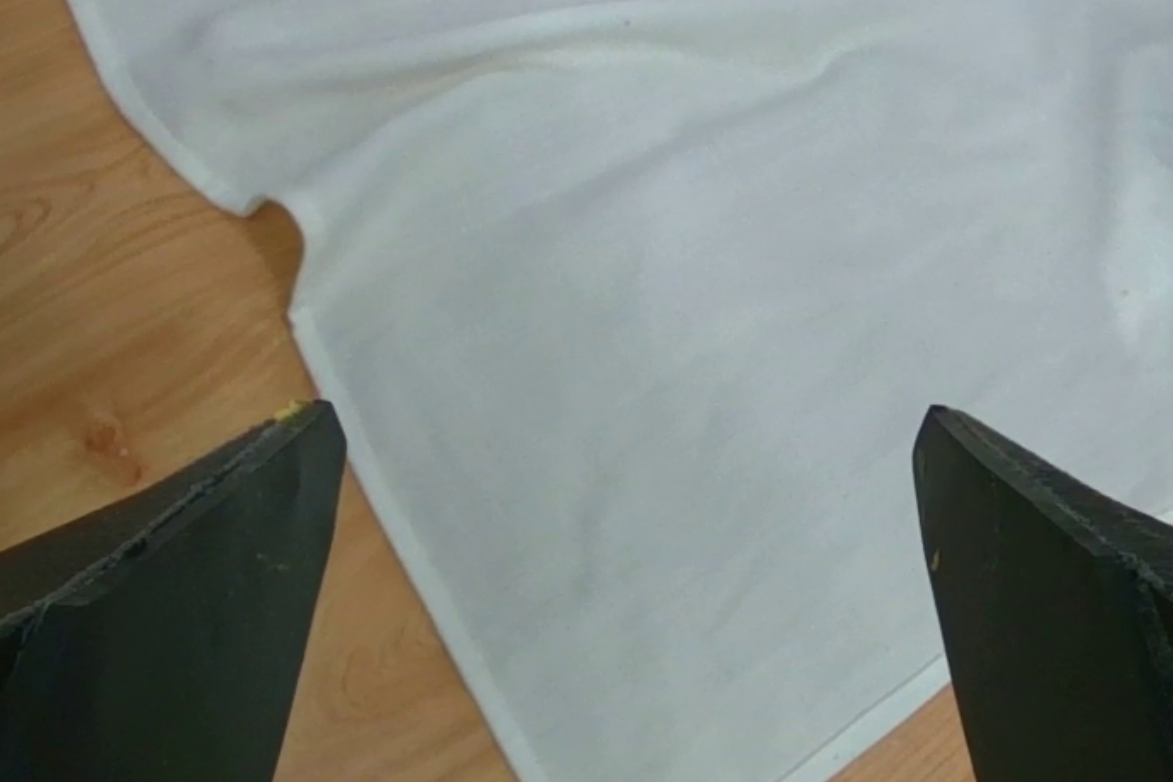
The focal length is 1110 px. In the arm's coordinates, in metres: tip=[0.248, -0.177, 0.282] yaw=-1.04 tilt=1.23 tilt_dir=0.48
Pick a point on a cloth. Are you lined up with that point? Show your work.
Cloth: at (733, 87)
Where the gripper would land if it went straight down: (534, 604)
Gap right in the picture: about 0.077 m
Gap up in the picture: about 0.219 m
Picture right, in the arm's axes = (cos(yaw), sin(yaw)) = (cos(-1.04), sin(-1.04)) = (0.506, -0.862)
Picture up, in the arm's axes = (-sin(yaw), cos(yaw)) = (0.862, 0.506)
Move = gap right * picture right + gap up * picture up = 0.077 * (0.506, -0.862) + 0.219 * (0.862, 0.506) = (0.228, 0.044) m
Target = tip + move = (0.248, -0.177) + (0.228, 0.044) = (0.476, -0.133) m
Length of the move = sqrt(0.228^2 + 0.044^2) = 0.232 m
Lined up (within 0.02 m)? 0.232 >= 0.02, so no
